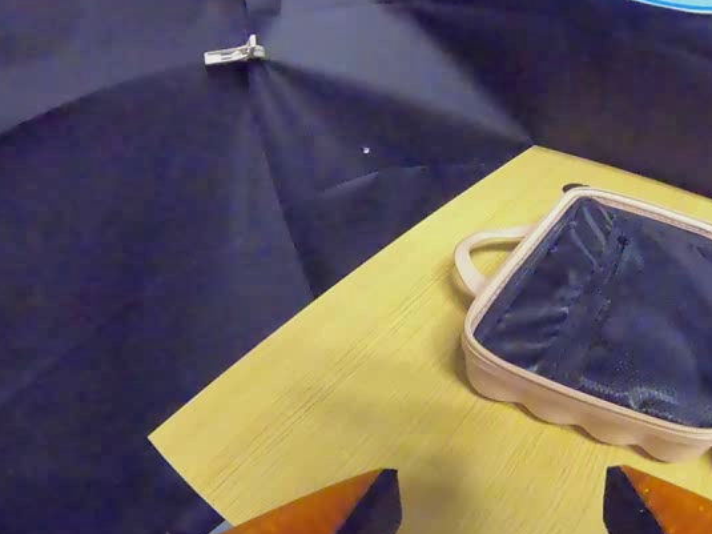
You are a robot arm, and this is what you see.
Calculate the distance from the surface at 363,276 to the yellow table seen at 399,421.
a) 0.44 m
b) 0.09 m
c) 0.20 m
c
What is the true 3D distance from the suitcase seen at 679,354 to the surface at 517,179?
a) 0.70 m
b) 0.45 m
b
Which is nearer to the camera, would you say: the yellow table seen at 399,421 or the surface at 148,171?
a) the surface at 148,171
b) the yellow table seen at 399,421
b
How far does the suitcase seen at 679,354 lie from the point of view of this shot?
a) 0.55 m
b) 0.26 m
b
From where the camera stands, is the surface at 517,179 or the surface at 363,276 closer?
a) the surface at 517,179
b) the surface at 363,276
b
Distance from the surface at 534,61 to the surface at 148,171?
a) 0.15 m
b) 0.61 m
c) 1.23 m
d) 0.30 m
b
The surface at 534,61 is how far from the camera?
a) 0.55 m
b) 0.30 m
a
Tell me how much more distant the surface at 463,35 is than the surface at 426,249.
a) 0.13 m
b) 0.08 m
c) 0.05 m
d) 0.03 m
b
